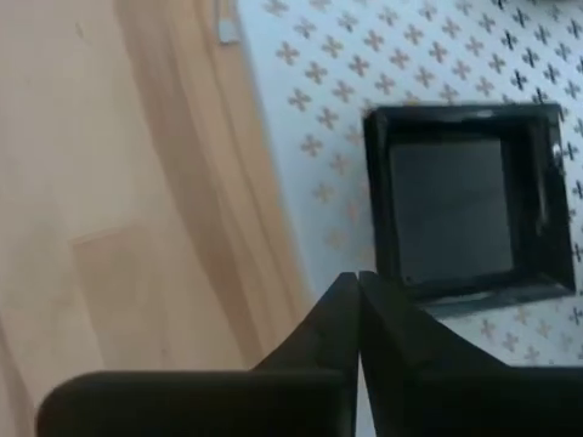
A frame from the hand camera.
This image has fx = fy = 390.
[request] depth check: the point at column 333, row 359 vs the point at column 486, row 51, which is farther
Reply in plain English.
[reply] I'd go with the point at column 486, row 51.
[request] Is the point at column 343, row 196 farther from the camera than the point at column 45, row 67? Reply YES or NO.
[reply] NO
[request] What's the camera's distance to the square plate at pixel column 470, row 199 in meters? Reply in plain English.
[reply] I'd say 0.142 meters.
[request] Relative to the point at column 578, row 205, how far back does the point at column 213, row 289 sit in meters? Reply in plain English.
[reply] 0.115 meters more distance.
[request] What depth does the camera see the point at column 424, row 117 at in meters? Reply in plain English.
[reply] I'd say 0.135 meters.
